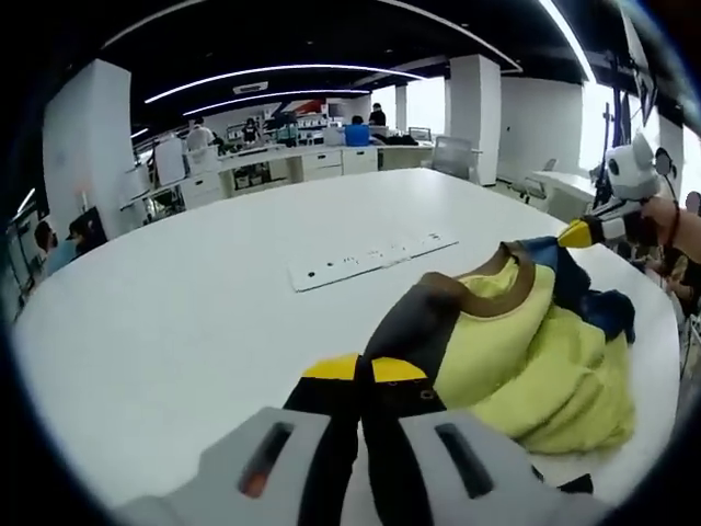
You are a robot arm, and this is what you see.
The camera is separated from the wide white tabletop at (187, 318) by 0.24 meters.
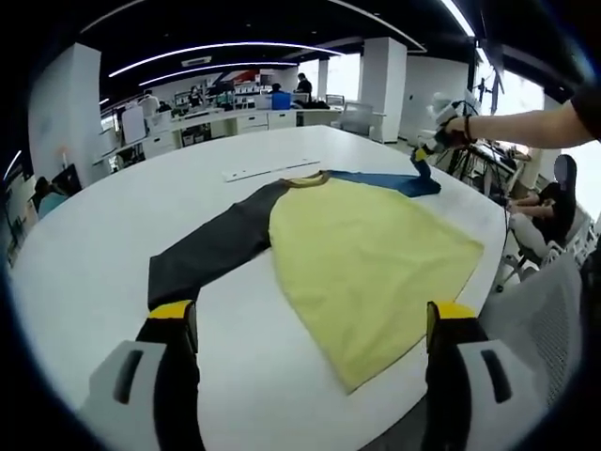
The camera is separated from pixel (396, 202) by 0.41 meters.
